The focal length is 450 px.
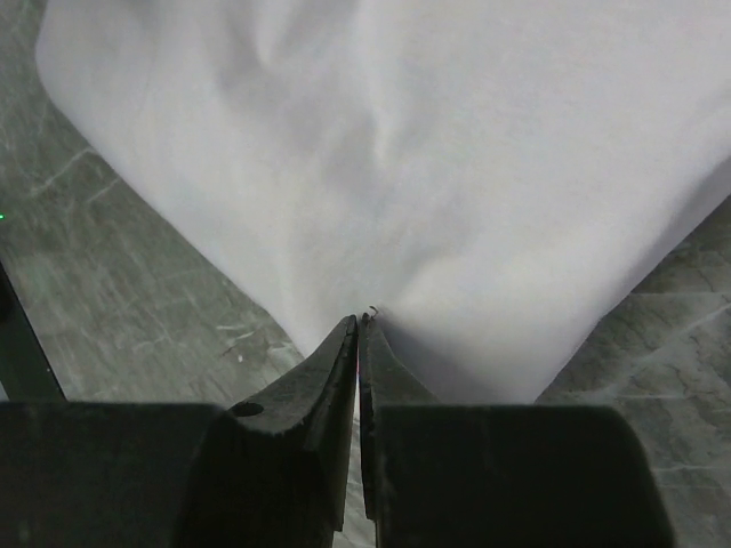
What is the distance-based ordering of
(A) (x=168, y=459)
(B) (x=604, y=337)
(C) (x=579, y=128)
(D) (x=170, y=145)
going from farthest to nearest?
(D) (x=170, y=145), (B) (x=604, y=337), (C) (x=579, y=128), (A) (x=168, y=459)

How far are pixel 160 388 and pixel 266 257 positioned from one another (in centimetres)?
19.4

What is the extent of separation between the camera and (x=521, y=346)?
0.122 meters

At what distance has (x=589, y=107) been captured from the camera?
0.369ft

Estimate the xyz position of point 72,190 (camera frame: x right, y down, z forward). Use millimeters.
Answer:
(-211, -57, 312)

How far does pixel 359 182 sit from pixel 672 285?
0.098m

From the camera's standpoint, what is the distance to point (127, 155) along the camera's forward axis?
198mm

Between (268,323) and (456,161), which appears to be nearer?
(456,161)

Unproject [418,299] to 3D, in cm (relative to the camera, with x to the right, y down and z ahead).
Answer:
(1.4, 0.9, 13.9)

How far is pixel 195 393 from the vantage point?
0.278 m

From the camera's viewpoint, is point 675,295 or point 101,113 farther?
point 101,113

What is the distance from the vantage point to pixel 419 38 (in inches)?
5.15

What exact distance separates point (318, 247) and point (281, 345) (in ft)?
0.300

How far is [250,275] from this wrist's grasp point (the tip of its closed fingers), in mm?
53

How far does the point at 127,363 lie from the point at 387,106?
282 mm

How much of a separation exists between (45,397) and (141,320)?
0.703 feet

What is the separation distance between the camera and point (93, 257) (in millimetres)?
315

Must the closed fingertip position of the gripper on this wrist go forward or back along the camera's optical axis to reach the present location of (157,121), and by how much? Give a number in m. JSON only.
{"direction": "forward", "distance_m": 0.033}

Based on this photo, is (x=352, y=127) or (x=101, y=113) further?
(x=101, y=113)

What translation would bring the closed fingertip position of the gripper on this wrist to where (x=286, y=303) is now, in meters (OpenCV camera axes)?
(-0.027, -0.007, 0.016)

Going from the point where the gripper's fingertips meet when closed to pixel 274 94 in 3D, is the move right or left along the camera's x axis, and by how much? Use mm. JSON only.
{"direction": "left", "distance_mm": 29}

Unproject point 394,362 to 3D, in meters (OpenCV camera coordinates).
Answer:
(0.005, 0.020, 0.101)

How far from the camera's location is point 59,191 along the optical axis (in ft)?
1.054

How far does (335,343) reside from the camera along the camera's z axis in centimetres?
11.6

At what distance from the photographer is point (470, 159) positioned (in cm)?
12.9

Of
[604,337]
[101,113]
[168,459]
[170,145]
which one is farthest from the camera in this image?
[101,113]

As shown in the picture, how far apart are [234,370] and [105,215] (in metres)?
0.142
